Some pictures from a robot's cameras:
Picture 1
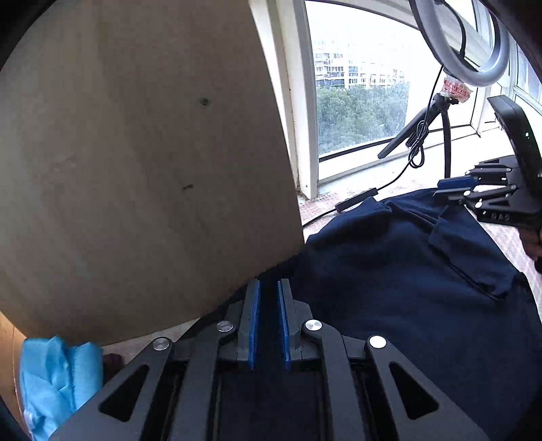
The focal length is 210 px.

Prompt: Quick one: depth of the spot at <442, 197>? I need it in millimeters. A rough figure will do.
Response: It's 222 millimetres away.

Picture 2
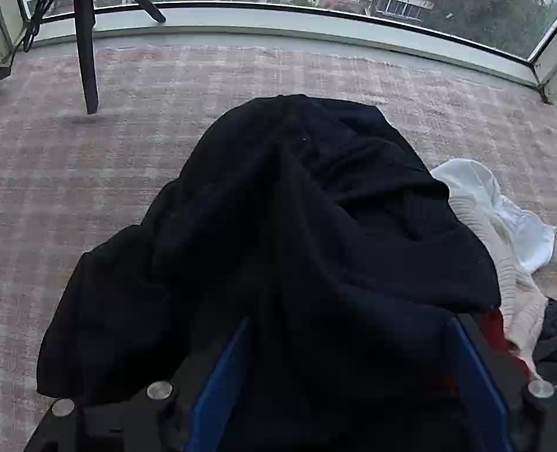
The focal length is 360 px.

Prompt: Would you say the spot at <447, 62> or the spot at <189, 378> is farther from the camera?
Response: The spot at <447, 62> is further away.

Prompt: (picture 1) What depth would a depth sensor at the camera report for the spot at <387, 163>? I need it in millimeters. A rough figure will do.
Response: The camera is 438 millimetres from the spot at <387, 163>.

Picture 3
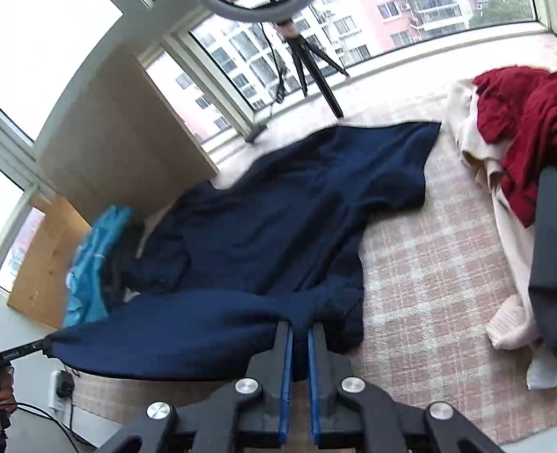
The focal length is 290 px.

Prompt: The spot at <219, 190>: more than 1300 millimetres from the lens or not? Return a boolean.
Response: false

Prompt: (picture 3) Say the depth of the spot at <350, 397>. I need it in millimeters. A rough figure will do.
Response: It's about 65 millimetres away.

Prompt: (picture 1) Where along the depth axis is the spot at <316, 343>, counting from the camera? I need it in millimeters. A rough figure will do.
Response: It's roughly 65 millimetres from the lens.

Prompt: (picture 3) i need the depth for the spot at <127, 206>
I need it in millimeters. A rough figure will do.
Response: I'd estimate 775 millimetres.

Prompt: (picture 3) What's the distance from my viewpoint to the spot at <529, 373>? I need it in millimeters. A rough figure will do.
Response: 145 millimetres or so.

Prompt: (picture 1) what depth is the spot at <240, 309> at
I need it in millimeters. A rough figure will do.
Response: Roughly 90 millimetres.

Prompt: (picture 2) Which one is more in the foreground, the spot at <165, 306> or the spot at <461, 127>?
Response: Pretty sure it's the spot at <165, 306>.

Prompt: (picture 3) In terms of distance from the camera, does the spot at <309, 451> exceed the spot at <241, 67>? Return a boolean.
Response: false

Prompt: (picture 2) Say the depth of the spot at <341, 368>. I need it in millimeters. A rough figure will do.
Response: 109 millimetres from the camera.

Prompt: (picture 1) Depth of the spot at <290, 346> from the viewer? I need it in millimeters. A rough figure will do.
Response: The depth is 66 millimetres.

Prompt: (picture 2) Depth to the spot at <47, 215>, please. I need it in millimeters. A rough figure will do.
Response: It's about 286 millimetres away.

